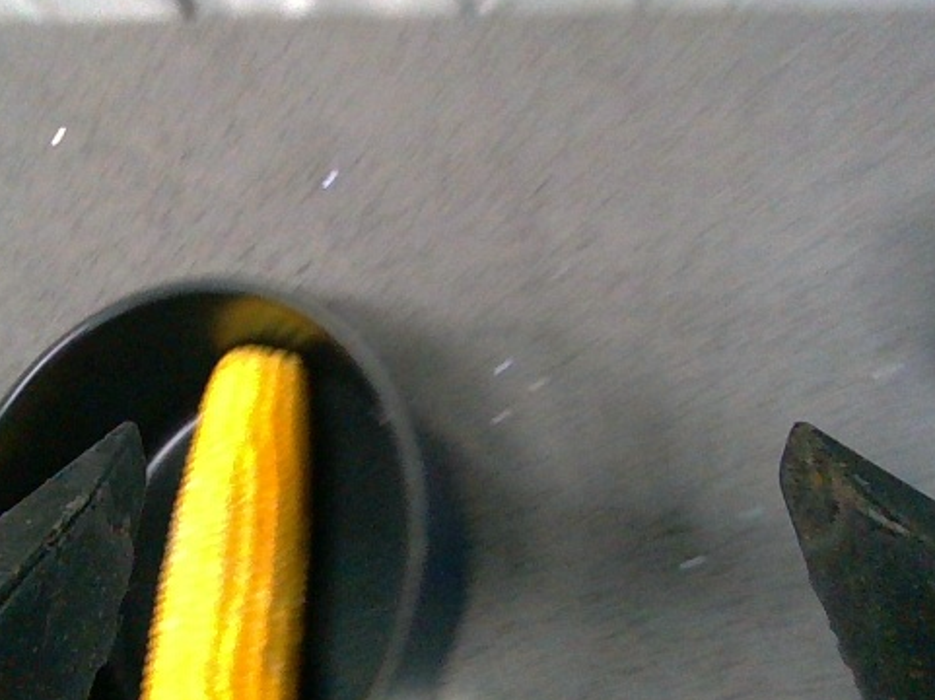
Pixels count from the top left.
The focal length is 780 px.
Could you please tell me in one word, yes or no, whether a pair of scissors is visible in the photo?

No

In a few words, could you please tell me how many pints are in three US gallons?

24 US pints

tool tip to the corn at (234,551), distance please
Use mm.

About 202 millimeters.

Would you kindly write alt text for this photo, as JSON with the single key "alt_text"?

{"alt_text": "A blurry view between two dark gripper tips of a yellow ear of corn in a round black container on a grey surface."}

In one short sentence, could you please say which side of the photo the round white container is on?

The round container is on the left side, but it is black rather than white.

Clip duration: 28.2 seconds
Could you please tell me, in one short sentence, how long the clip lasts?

The clip lasts 28.2 seconds.

